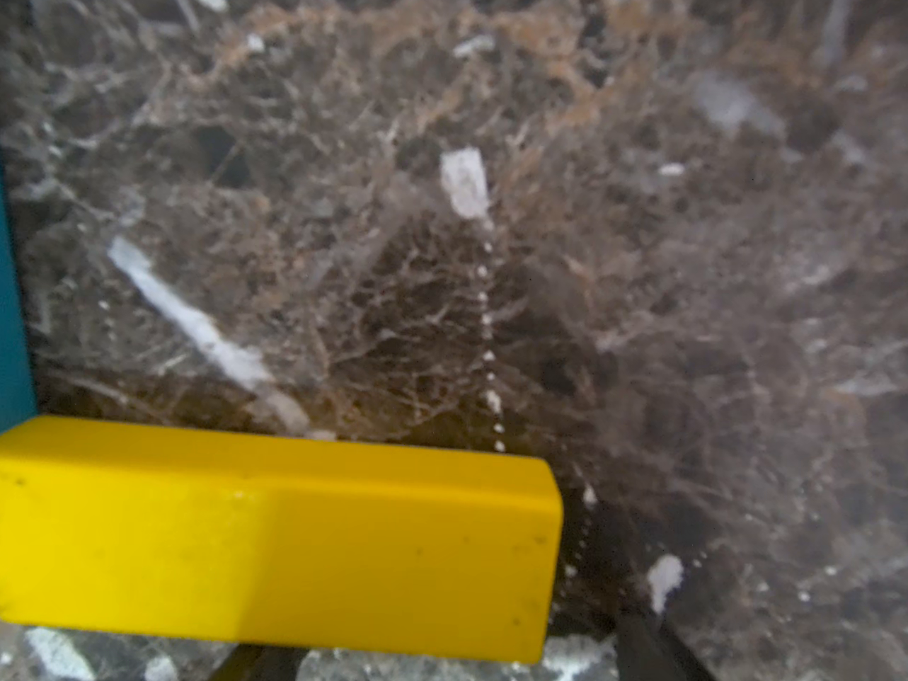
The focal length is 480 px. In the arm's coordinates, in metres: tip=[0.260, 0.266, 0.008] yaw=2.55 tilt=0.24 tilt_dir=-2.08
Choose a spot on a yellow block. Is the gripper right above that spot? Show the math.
Yellow block: pixel (187, 533)
Spot straight below the gripper: (457, 626)
Offset right in the image ≈ -0.039 m
Offset up in the image ≈ 0.031 m
Image right, in the arm's axes = (cos(yaw), sin(yaw)) = (cos(2.55), sin(2.55)) = (-0.830, 0.558)
Image up, in the arm's axes = (-sin(yaw), cos(yaw)) = (-0.558, -0.830)
Move = offset right × image right + offset up × image up = -0.039 × (-0.830, 0.558) + 0.031 × (-0.558, -0.830) = (0.015, -0.047) m
New position = tip + move = (0.260, 0.266) + (0.015, -0.047) = (0.275, 0.219) m
Length of the move = √(0.015² + (-0.047)²) = 0.049 m
Lined up (within 0.02 m)? 0.049 ≥ 0.02, so no
